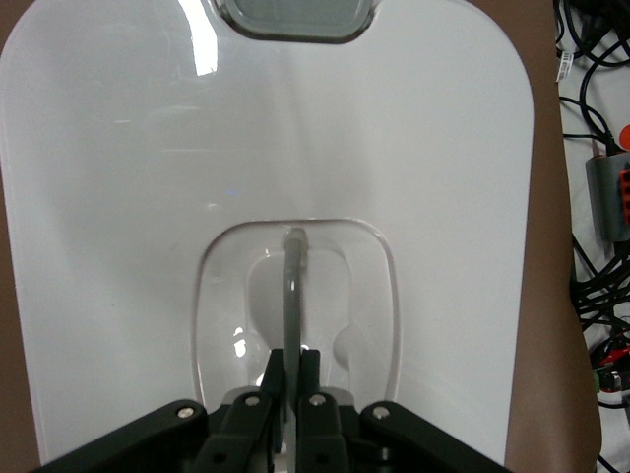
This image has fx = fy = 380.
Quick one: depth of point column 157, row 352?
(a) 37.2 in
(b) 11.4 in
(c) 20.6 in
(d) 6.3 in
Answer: (d) 6.3 in
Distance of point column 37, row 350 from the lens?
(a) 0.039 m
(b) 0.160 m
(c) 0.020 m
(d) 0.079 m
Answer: (b) 0.160 m
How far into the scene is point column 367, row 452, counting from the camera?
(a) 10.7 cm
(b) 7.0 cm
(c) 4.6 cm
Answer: (a) 10.7 cm
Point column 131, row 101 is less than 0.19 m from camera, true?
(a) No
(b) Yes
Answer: (b) Yes
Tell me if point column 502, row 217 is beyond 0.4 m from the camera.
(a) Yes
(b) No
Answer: (b) No
